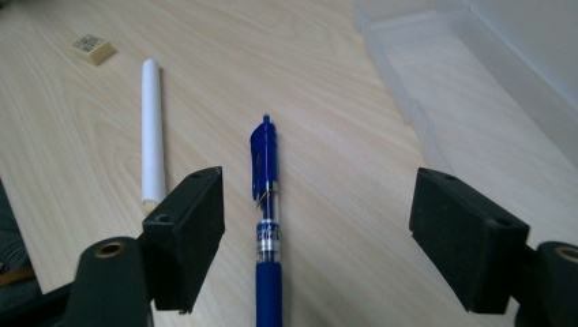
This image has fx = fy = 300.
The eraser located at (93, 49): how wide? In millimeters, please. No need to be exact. 26 mm
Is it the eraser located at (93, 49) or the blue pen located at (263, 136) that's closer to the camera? the blue pen
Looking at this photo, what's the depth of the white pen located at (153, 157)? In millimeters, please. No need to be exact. 181 mm
